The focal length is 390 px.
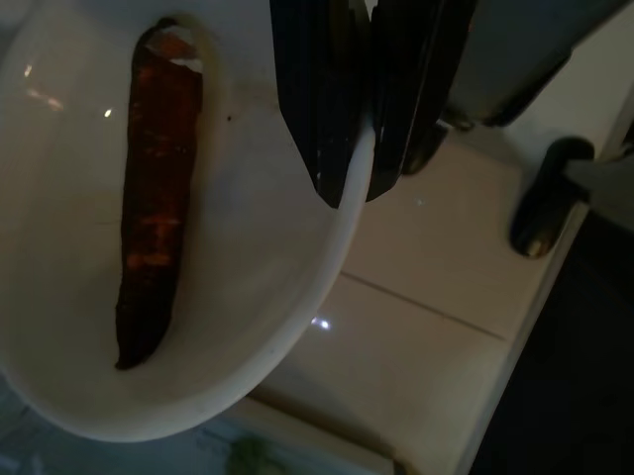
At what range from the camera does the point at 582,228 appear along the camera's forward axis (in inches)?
24.50

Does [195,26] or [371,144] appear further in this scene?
[195,26]

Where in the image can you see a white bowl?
[249,326]

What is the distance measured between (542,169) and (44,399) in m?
0.68

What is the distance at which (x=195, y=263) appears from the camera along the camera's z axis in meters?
0.15

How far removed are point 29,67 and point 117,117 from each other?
42 millimetres

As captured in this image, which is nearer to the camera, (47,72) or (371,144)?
(371,144)

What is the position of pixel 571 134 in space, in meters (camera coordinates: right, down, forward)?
(0.397, -0.173, 0.607)

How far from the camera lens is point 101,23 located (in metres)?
0.16

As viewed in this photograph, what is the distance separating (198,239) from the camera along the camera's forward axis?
0.15m

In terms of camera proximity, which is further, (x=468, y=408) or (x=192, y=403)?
(x=468, y=408)

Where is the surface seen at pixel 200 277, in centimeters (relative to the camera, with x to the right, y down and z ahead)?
(-4.3, 1.2, 14.4)

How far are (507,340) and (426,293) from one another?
157 mm

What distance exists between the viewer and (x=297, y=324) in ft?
0.27

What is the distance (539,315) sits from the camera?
2.092 feet

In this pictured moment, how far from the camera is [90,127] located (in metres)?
0.17

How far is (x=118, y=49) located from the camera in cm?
16.5

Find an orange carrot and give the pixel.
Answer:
[155, 198]
